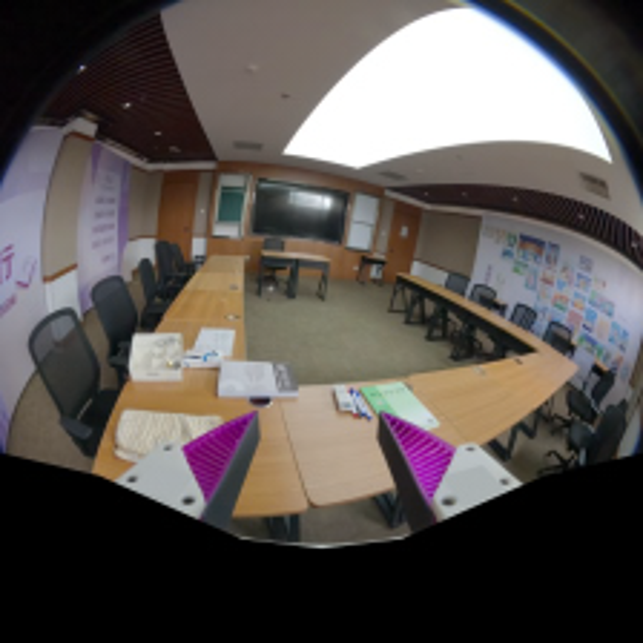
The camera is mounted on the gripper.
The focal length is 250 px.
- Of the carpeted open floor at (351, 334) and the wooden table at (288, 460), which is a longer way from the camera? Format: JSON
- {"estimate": "carpeted open floor"}
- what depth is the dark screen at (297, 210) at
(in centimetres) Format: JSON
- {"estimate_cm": 551.9}
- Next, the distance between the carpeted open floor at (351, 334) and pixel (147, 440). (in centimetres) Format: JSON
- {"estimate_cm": 305.0}
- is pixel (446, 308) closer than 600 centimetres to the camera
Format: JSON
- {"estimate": true}
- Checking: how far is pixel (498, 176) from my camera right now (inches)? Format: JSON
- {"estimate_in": 98.4}
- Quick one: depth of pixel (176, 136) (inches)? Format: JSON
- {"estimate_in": 99.6}
